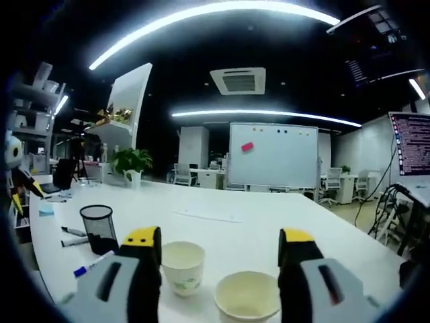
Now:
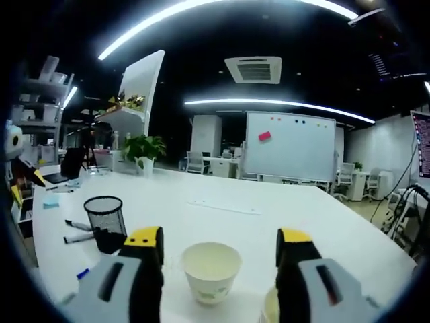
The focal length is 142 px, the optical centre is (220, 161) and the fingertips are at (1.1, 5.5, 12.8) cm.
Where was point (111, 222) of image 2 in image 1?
[103, 228]
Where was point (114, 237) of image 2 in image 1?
[106, 241]
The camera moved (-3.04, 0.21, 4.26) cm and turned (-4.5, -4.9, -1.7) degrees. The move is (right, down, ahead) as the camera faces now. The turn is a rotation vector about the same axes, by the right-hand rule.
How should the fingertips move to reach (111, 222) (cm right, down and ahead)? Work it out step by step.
In image 1: (103, 228)
Lens distortion: too large to triangulate
Estimated depth ≈ 17.5 cm
Right of the camera ≈ -19.2 cm
Down from the camera ≈ 10.6 cm
Offset = (right, down, depth) - fingertips = (-19.2, 10.6, 17.5) - (1.1, 5.5, 12.8) = (-20.3, 5.1, 4.7) cm
Would closing now pinch that exact spot? no
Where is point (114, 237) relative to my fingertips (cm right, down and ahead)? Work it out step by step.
In image 1: (106, 241)
Lens distortion: too large to triangulate
Estimated depth ≈ 17.9 cm
Right of the camera ≈ -19.8 cm
Down from the camera ≈ 14.0 cm
Offset = (right, down, depth) - fingertips = (-19.8, 14.0, 17.9) - (1.1, 5.5, 12.8) = (-20.9, 8.5, 5.1) cm
Would closing now pinch that exact spot? no
